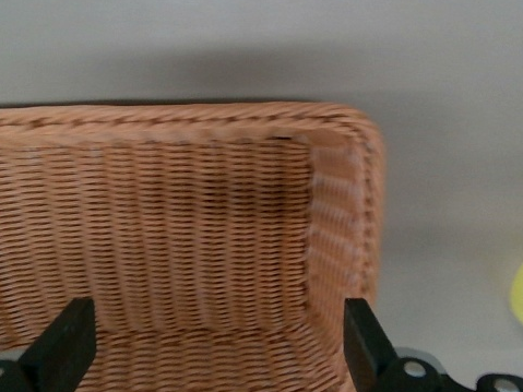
Q: gripper pushed 7 cm where it points... still short of the brown basket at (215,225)? (yes/no)
A: yes
